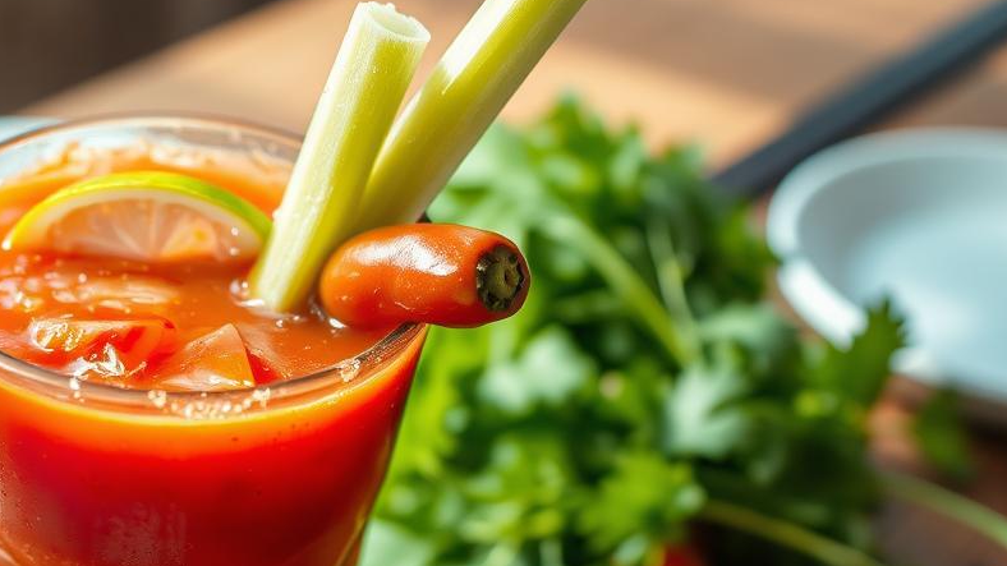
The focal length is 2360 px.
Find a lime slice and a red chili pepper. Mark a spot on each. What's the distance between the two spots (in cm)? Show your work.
Lime slice: pixel (145, 220), depth ≈ 41.6 cm
Red chili pepper: pixel (424, 277), depth ≈ 37.4 cm
Difference across the image ≈ 4.7 cm
Depth difference = 41.6 - 37.4 = 4.2 cm
Distance = sqrt(difference across the image^2 + depth difference^2) = sqrt(4.7^2 + 4.2^2) = 6.3 cm
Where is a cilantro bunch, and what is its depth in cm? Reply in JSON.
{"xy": [606, 492], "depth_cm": 51.8}
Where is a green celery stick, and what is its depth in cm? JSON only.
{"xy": [336, 153], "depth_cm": 38.9}
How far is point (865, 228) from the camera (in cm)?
67.4
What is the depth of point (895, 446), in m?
0.59
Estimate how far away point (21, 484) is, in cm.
40.3
